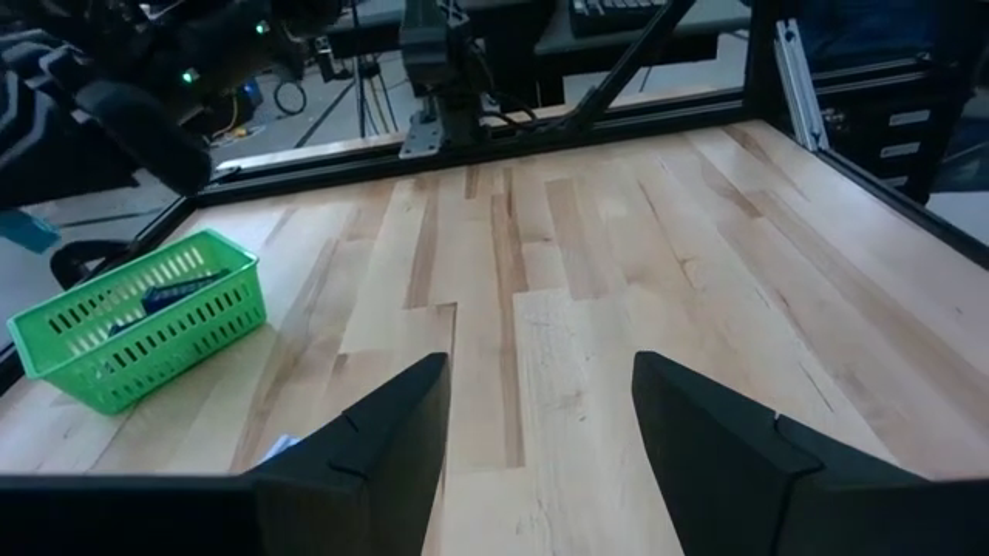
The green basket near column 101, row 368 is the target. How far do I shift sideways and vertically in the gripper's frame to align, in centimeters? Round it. 27 cm left / 11 cm down.
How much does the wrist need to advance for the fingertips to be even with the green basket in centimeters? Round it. 19 cm.
